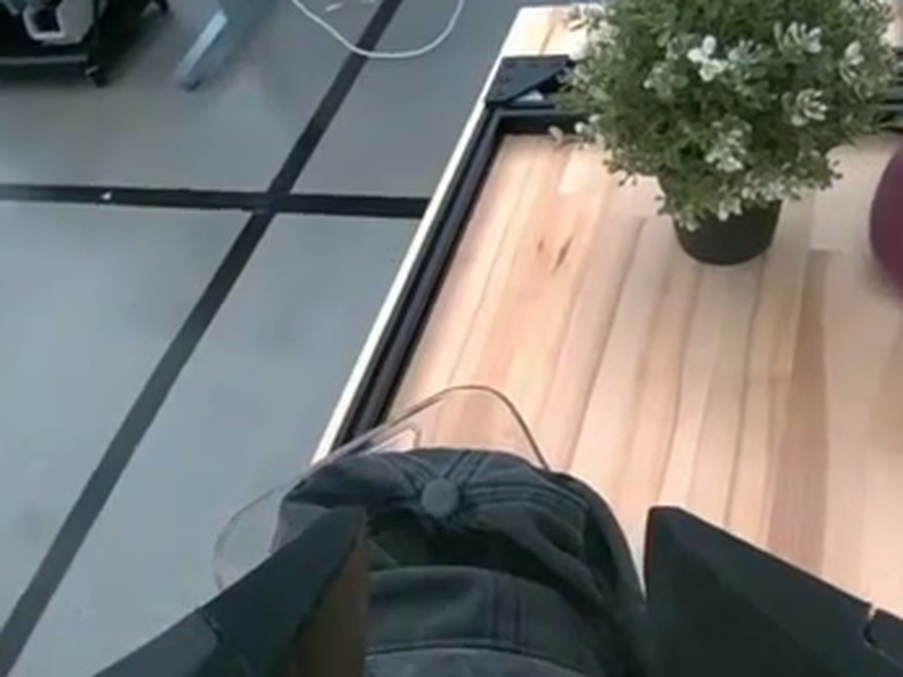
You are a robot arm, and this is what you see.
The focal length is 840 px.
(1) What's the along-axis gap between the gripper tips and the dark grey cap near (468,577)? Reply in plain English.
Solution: In the gripper's forward direction, the gap from the tips to the dark grey cap near (468,577) measures 0.191 m.
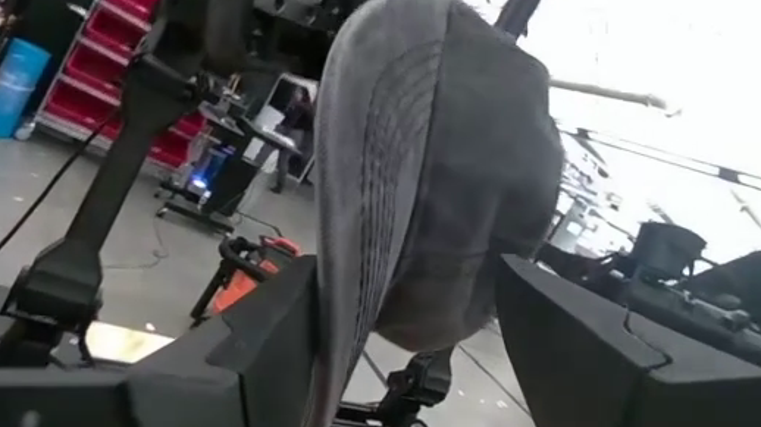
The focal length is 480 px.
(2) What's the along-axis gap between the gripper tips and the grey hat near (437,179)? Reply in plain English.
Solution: In the gripper's forward direction, the gap from the tips to the grey hat near (437,179) measures 0.012 m.
